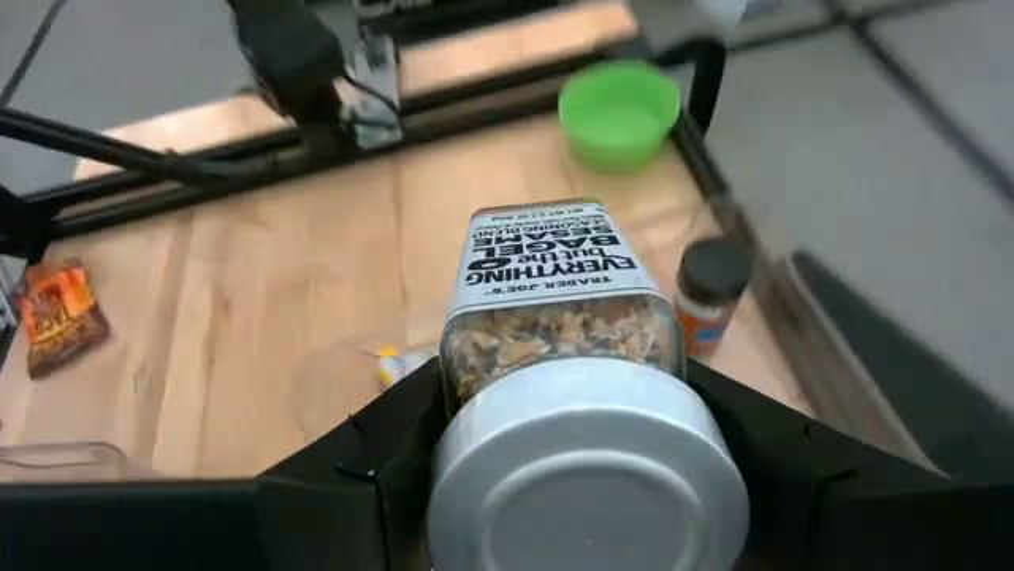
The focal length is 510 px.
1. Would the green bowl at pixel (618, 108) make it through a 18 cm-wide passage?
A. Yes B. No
A
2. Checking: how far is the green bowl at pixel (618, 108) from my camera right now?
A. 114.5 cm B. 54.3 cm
B
